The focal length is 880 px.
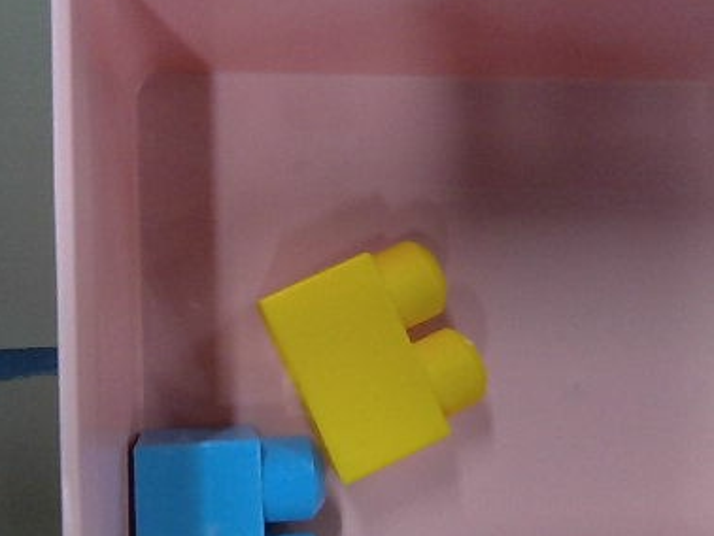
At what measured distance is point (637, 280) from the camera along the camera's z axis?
0.32m

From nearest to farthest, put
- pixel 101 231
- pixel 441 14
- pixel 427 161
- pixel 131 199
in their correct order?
pixel 101 231 → pixel 441 14 → pixel 131 199 → pixel 427 161

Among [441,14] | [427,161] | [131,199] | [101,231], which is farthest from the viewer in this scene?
[427,161]

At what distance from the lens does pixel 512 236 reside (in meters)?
0.31

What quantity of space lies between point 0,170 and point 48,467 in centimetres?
9.8

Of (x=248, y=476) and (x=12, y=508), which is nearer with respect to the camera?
(x=248, y=476)

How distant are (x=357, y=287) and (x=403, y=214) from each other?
0.05 m

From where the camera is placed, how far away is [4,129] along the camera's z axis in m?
0.28

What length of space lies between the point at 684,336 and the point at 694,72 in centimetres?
9.4

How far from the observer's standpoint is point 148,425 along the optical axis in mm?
285

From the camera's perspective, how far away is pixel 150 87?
286mm

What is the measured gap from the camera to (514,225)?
0.31m

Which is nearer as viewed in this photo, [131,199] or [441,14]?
[441,14]

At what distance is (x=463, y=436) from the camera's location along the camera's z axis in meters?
0.31

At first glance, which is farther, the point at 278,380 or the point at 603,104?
the point at 603,104

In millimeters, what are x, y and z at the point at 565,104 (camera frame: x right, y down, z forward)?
(74, -58, 312)

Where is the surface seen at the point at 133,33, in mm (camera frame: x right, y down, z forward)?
(-64, -67, 248)

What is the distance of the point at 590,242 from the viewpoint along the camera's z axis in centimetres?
31.3

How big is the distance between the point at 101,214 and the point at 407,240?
4.55 inches

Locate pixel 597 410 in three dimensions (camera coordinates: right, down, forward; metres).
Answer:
(0.085, 0.051, 0.314)

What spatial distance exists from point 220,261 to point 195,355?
32 millimetres

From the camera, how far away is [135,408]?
0.878ft

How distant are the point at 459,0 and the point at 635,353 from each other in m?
0.15
